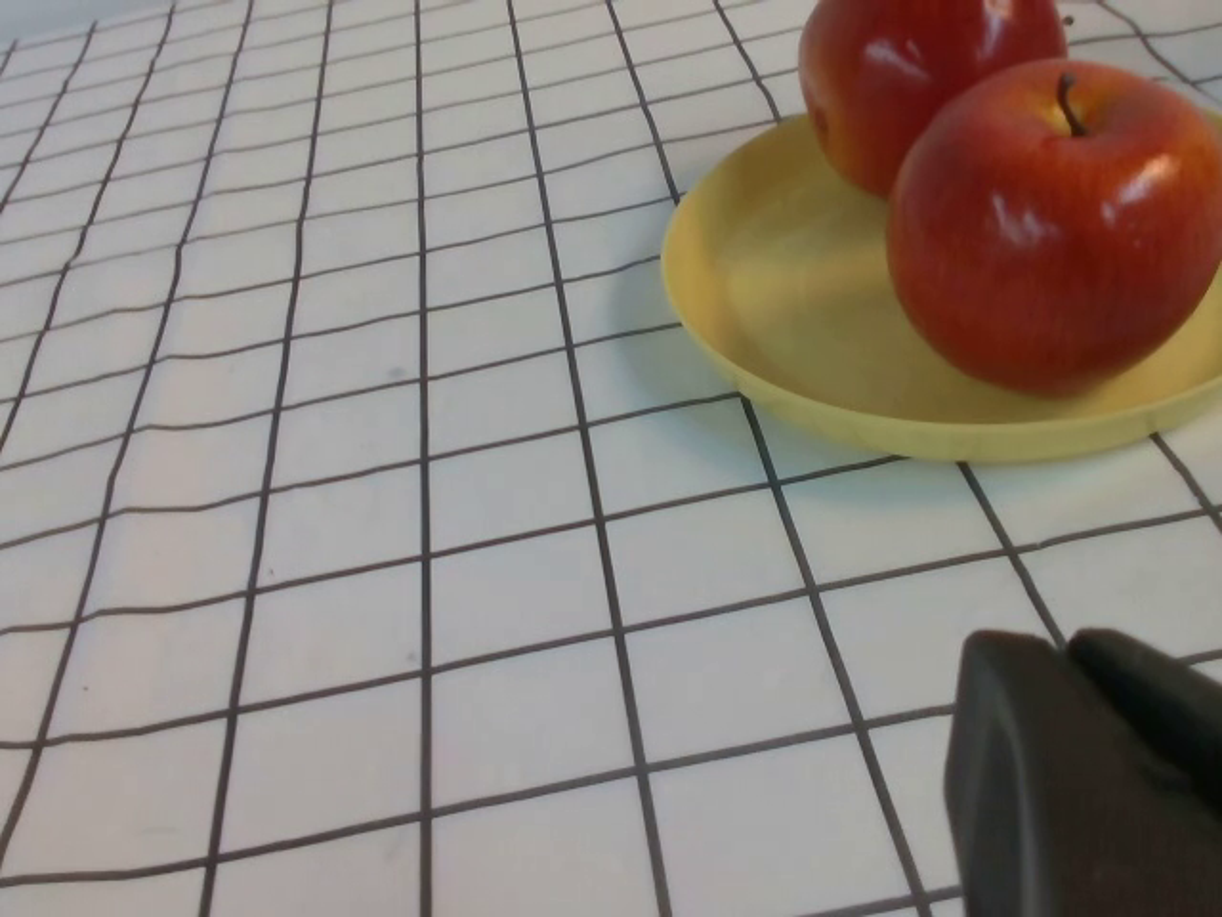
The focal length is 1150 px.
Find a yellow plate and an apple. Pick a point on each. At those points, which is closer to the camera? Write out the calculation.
Yellow plate: at (774, 253), depth ~ 37.9 cm
Apple: at (1054, 224), depth ~ 25.8 cm
Comparison: 25.8 < 37.9
Closer: apple
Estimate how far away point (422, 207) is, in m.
0.45
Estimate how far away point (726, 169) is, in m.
0.39
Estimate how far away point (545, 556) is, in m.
0.30
